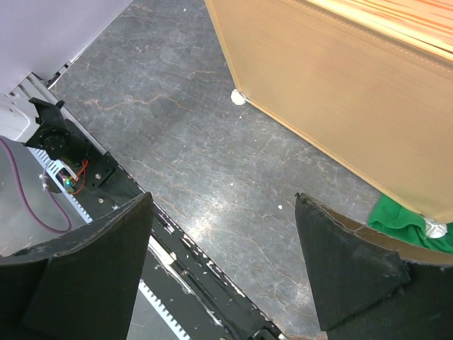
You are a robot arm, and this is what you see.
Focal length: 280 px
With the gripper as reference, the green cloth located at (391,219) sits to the right.
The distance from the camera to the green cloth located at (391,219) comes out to 0.427 metres.
